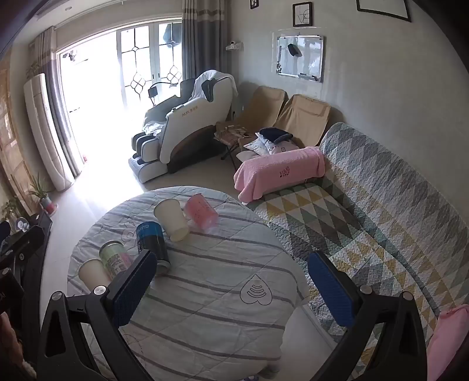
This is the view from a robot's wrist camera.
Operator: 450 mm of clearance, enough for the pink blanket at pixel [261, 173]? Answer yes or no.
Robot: yes
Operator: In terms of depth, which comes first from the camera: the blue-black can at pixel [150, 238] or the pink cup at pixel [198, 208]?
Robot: blue-black can
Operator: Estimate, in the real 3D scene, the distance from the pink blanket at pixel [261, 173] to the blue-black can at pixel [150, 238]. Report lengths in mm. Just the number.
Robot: 725
